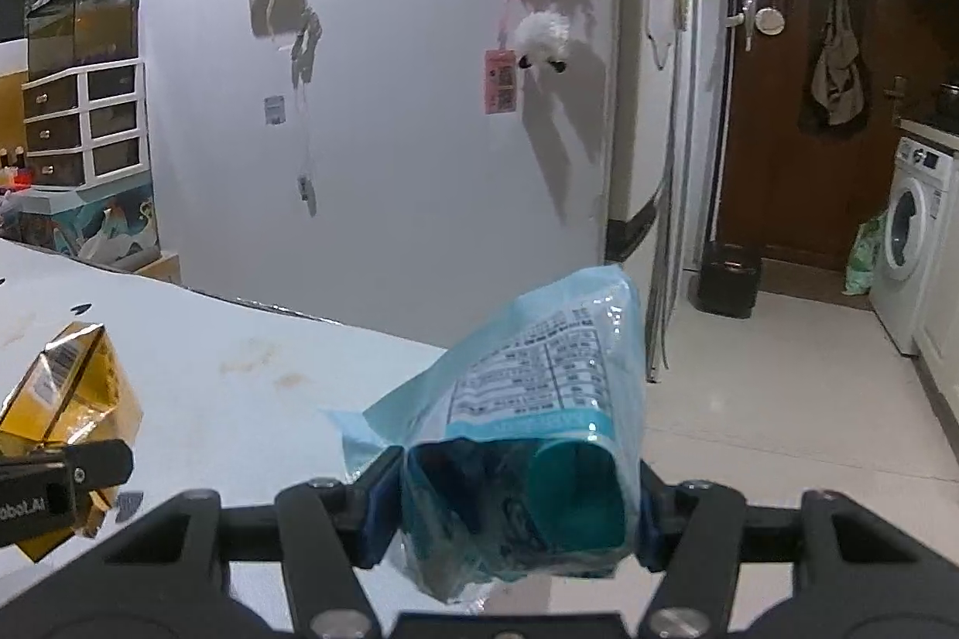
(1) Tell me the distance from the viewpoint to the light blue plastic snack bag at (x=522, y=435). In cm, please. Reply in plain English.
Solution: The camera sees the light blue plastic snack bag at (x=522, y=435) at a depth of 10.3cm.
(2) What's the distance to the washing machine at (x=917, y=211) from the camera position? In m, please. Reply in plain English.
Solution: Along the camera's viewing axis, the washing machine at (x=917, y=211) is 1.902m out.
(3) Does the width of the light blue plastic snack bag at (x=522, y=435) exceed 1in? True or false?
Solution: True.
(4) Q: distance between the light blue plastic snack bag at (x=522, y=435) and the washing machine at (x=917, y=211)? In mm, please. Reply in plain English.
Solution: A string stretched from the light blue plastic snack bag at (x=522, y=435) to the washing machine at (x=917, y=211) would measure 2465mm.
